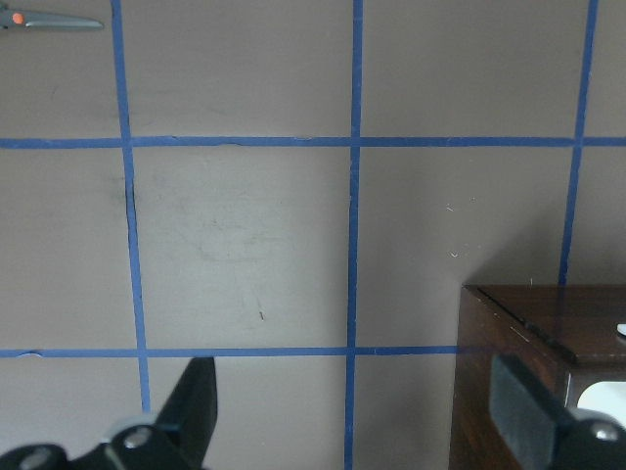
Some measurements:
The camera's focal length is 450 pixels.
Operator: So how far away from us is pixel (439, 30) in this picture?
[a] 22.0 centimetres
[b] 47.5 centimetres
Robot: b
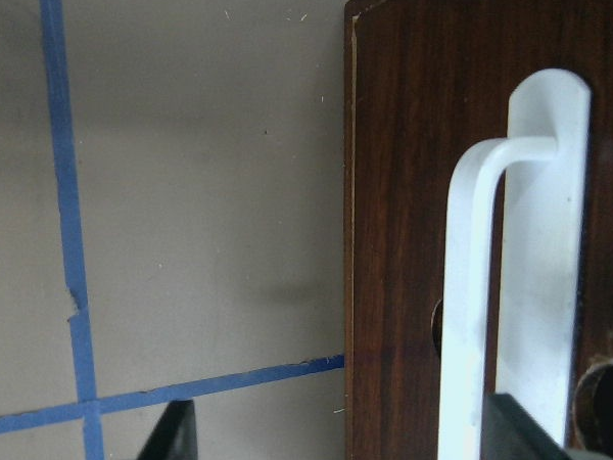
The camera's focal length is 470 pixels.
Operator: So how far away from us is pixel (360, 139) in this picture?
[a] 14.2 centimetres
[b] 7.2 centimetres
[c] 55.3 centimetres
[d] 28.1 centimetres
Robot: d
